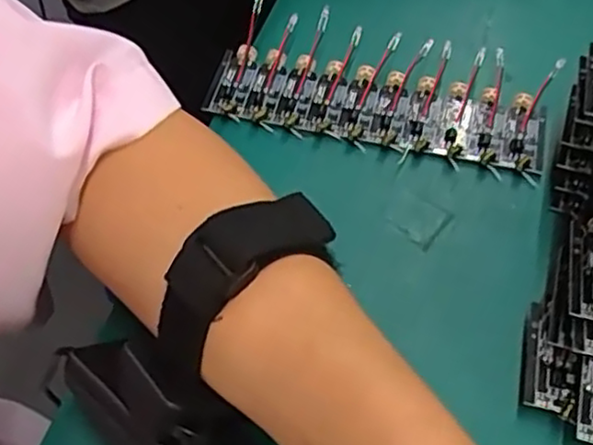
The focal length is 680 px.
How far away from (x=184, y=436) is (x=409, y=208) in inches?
5.90

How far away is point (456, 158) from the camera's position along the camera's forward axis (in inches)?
12.66

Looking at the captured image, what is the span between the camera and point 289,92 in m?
0.344

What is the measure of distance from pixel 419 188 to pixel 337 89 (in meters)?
0.069

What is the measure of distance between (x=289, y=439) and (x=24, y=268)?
0.382 ft

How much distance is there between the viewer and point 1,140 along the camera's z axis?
0.215 metres

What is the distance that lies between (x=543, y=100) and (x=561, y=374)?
0.146 meters

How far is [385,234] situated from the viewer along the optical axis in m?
0.300

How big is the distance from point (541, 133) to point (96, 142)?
8.26 inches

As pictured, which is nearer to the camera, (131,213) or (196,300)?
(196,300)

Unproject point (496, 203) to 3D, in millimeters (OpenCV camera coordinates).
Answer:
(91, -9, 310)

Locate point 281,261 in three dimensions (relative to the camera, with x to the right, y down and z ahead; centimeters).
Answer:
(-0.4, 1.2, 20.3)

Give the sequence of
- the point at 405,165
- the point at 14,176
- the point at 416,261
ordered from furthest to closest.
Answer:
the point at 405,165 > the point at 416,261 > the point at 14,176

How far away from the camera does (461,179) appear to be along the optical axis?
1.042 feet

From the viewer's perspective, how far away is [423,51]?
351 mm

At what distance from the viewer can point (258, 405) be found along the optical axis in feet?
0.633

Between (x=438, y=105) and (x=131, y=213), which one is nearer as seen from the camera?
(x=131, y=213)

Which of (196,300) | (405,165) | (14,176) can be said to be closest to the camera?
(196,300)

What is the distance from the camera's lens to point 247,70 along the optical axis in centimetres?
35.0

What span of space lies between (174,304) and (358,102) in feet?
0.567

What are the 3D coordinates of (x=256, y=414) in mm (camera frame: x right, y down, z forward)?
(-11, 55, 198)

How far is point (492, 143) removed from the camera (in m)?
0.324
